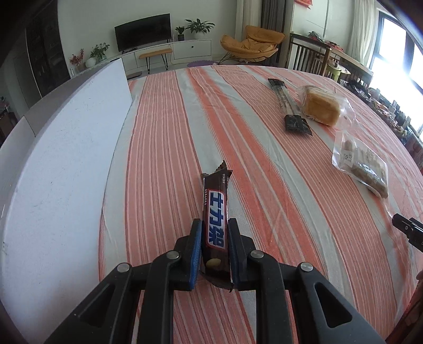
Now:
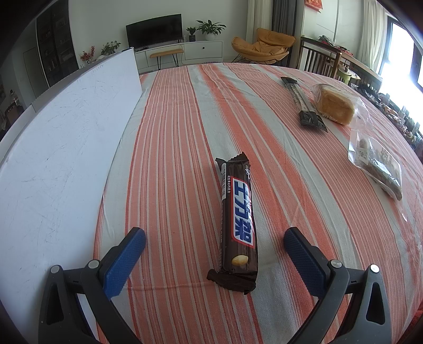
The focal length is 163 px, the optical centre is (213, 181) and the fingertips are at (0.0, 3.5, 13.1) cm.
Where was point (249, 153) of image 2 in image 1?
[234, 161]
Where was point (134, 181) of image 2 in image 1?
[130, 194]
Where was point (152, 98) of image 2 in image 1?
[142, 107]
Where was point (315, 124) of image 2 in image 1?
[300, 128]
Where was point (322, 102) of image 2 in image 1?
[308, 105]
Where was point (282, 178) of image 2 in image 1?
[265, 185]
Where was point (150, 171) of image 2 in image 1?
[144, 183]
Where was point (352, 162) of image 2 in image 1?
[335, 165]
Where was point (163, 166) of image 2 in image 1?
[156, 178]
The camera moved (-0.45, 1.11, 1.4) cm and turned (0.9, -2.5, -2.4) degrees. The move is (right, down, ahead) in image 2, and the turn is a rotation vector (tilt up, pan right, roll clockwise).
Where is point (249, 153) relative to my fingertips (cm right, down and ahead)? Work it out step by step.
Same point in image 1: (234, 161)
Lens distortion: small
With the camera's turn undone = (234, 161) rotated by (-0.9, 2.5, 2.4) degrees = (242, 165)
Disparity in y = 165 - 153 = 12 px
Pixels from centre = 165 - 181 = -16 px
Depth = (focal length * move down - pixels from centre * move ahead) / disparity = (163 * 1.11 - (-16) * 1.4) / 12 = (180.93 - (-22.4)) / 12 = 203.33 / 12 = 16.9 cm
Right of the camera = (x - centre x) * depth / focal length = (249 - 213) * 16.9 / 163 = 3.7 cm
Down from the camera = (y - centre y) * depth / focal length = (153 - 181) * 16.9 / 163 = -2.9 cm
Offset = (right, down, depth) - fingertips = (3.7, -2.9, 16.9) - (0.0, 3.5, 13.1) = (3.7, -6.4, 3.8) cm
Between the fingers? no
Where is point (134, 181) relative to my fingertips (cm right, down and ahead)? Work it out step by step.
Same point in image 1: (130, 194)
Lens distortion: small
With the camera's turn undone = (130, 194) rotated by (-0.9, 2.5, 2.4) degrees = (138, 193)
Disparity in y = 193 - 181 = 12 px
Pixels from centre = 193 - 181 = 12 px
Depth = (focal length * move down - pixels from centre * move ahead) / disparity = (163 * 1.11 - 12 * 1.4) / 12 = (180.93 - 16.8) / 12 = 164.13 / 12 = 13.7 cm
Right of the camera ~ -7.3 cm
Down from the camera ~ 0.0 cm
Offset = (right, down, depth) - fingertips = (-7.3, 0.0, 13.7) - (0.0, 3.5, 13.1) = (-7.3, -3.5, 0.6) cm
Between the fingers? no
